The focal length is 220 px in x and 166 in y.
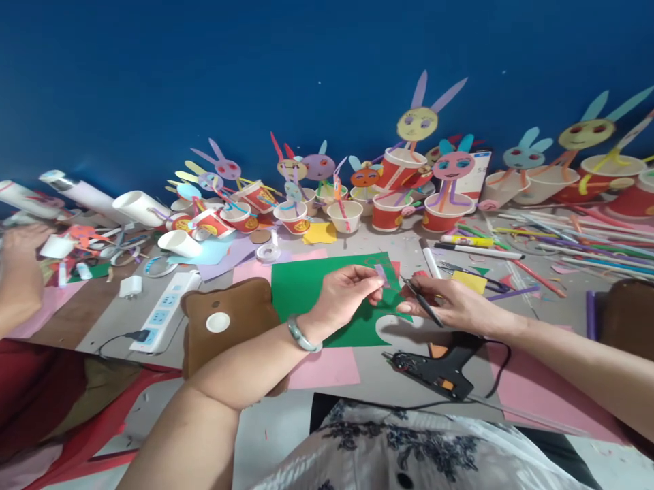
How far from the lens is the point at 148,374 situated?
64.3 cm

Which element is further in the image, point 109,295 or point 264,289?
point 109,295

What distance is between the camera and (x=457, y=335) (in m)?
0.33

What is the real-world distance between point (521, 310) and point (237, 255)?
517 millimetres

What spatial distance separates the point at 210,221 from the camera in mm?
475

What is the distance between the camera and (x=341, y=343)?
1.121 feet

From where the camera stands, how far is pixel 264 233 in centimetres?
52.1

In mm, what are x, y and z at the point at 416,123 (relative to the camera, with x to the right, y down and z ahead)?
(132, -240, 338)

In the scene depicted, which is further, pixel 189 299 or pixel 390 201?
pixel 390 201

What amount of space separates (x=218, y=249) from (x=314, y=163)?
0.34 meters

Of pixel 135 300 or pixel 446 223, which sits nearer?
pixel 446 223

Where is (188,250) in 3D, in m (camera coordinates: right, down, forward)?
(-0.336, 0.018, 0.495)

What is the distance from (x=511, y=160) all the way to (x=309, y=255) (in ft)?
1.31

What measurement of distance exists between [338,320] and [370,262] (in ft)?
0.60

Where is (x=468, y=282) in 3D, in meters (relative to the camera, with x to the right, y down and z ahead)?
(0.225, 0.080, 0.373)

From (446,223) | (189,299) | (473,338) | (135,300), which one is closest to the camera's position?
(473,338)

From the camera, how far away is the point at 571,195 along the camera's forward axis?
17.71 inches

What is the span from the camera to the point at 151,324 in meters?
0.38

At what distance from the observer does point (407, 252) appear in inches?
17.12

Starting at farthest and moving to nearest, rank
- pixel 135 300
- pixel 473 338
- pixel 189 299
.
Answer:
pixel 135 300
pixel 189 299
pixel 473 338

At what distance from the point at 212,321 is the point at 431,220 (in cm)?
44.8

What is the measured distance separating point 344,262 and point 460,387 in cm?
27.2

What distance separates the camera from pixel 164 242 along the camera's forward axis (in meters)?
0.46
